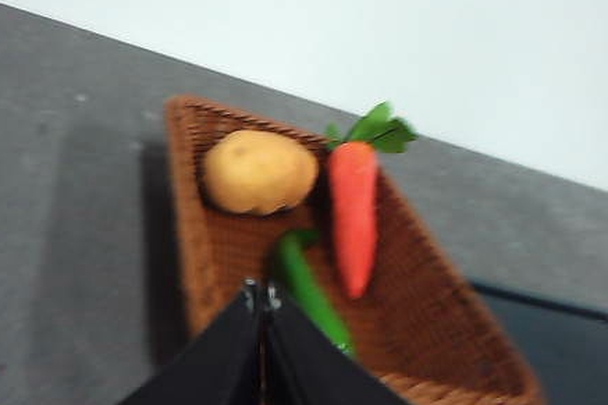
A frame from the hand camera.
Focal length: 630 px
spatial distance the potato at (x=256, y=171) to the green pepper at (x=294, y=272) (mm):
90
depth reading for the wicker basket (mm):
392
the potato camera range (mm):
444
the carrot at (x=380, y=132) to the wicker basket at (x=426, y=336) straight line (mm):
189
